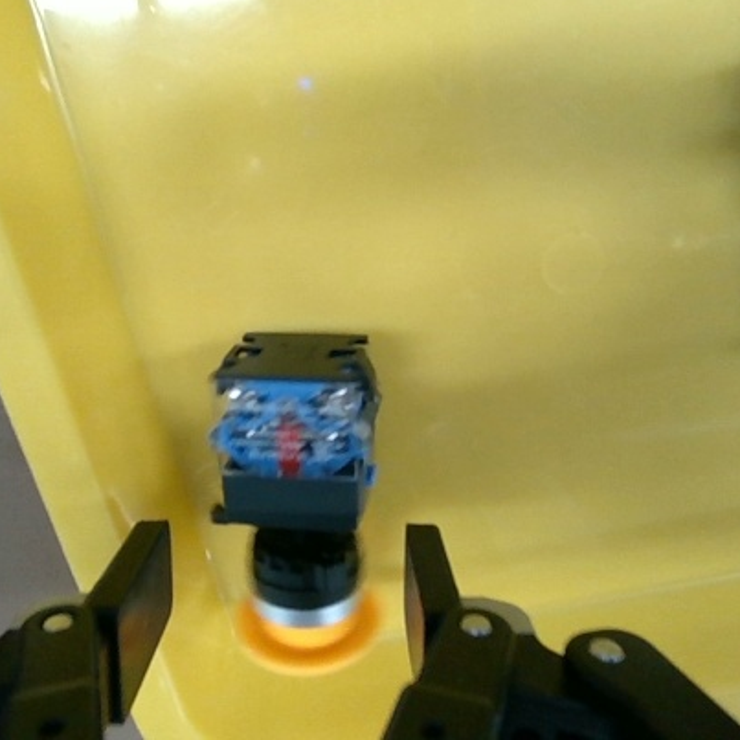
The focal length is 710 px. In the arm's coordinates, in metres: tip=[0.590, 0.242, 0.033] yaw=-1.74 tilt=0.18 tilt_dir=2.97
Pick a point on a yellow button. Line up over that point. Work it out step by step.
Yellow button: at (294, 467)
Where the gripper would land: (293, 540)
Offset right in the image ~ 0.002 m
Offset up in the image ~ 0.021 m
Image right, in the arm's axes = (cos(yaw), sin(yaw)) = (cos(-1.74), sin(-1.74)) = (-0.168, -0.986)
Image up, in the arm's axes = (-sin(yaw), cos(yaw)) = (0.986, -0.168)
Move = offset right * image right + offset up * image up = 0.002 * (-0.168, -0.986) + 0.021 * (0.986, -0.168) = (0.020, -0.006) m
Target = tip + move = (0.590, 0.242) + (0.020, -0.006) = (0.610, 0.236) m
Length of the move = sqrt(0.020**2 + (-0.006)**2) = 0.021 m
Lined up before the move (within 0.02 m)? 0.021 >= 0.02, so no
